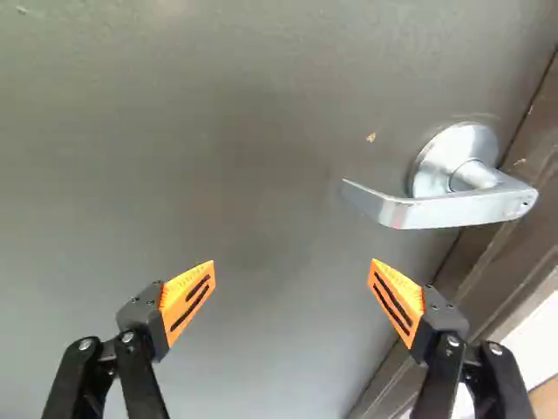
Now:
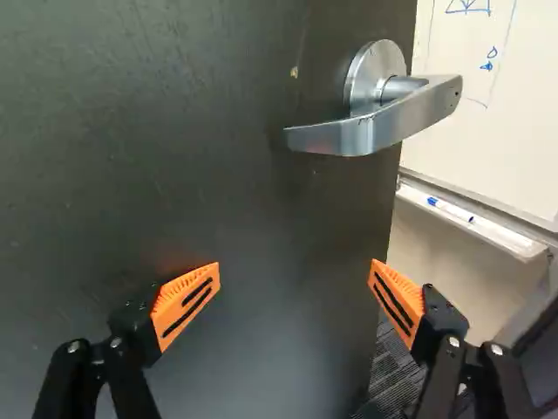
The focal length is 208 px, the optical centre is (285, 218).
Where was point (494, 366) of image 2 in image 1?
on the gripper
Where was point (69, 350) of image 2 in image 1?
on the gripper
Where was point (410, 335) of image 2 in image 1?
on the gripper
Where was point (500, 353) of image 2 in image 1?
on the gripper
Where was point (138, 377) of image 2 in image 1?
on the gripper
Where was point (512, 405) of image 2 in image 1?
on the gripper
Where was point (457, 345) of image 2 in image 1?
on the gripper
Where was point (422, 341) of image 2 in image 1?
on the gripper
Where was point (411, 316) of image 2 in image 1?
on the gripper
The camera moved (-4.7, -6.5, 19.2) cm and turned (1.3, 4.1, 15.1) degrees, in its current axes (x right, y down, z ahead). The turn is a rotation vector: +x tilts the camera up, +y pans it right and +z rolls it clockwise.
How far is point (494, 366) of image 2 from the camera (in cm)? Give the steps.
Match in image 1: it moves with the camera, so can't triangulate
Estimated depth ≈ 9.1 cm
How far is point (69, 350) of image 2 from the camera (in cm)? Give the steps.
Match in image 1: it moves with the camera, so can't triangulate
Estimated depth ≈ 9.5 cm
